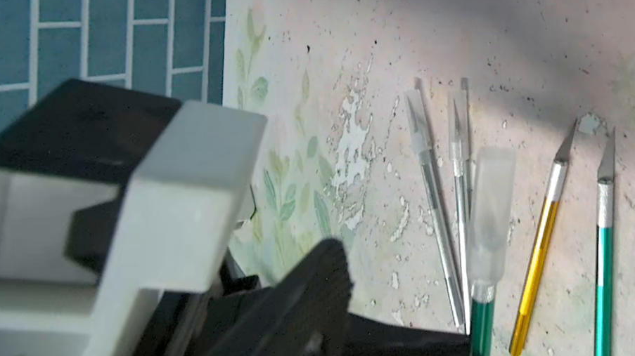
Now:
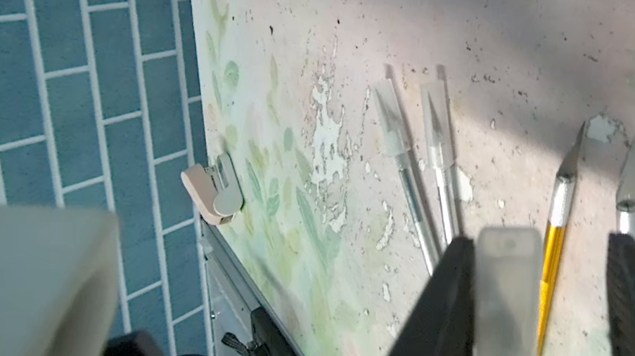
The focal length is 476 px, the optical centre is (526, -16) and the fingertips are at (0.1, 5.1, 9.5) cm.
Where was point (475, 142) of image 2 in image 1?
[488, 140]
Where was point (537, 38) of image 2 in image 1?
[544, 56]
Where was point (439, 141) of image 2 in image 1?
[460, 139]
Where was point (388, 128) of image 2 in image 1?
[414, 129]
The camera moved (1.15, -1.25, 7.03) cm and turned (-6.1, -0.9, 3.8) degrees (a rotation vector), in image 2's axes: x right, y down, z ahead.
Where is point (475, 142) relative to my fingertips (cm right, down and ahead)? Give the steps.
In image 1: (488, 140)
Lens distortion: small
With the camera's turn undone = (488, 140) rotated by (6.1, 0.9, -3.8) degrees = (505, 87)
Parallax in y = 87 − 142 = -55 px
Pixels from centre = 87 − (-16) = 103 px
Depth = (focal length × move down − pixels from centre × move ahead) / parallax = (476 × (-1.25) − 103 × 7.03) / (-55) = (-595 − 724.09) / (-55) = -1319.09 / (-55) = 24.0 cm
Right of the camera ≈ -2.6 cm
Down from the camera ≈ 7.5 cm
From the fingertips = (right, down, depth) − fingertips = (-2.6, 7.5, 24.0) − (0.1, 5.1, 9.5) = (-2.7, 2.4, 14.5) cm
Would closing now pinch that exact spot? no
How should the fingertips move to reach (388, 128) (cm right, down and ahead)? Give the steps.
In image 1: (414, 129)
Lens distortion: small
With the camera's turn undone = (414, 129) rotated by (6.1, 0.9, -3.8) degrees = (433, 81)
Parallax in y = 81 − 128 = -47 px
Pixels from centre = 81 − (-16) = 97 px
Depth = (focal length × move down − pixels from centre × move ahead) / parallax = (476 × (-1.25) − 97 × 7.03) / (-47) = (-595 − 681.91) / (-47) = -1276.91 / (-47) = 27.2 cm
Right of the camera ≈ -7.9 cm
Down from the camera ≈ 7.7 cm
From the fingertips = (right, down, depth) − fingertips = (-7.9, 7.7, 27.2) − (0.1, 5.1, 9.5) = (-8.0, 2.6, 17.7) cm
Would closing now pinch that exact spot? no
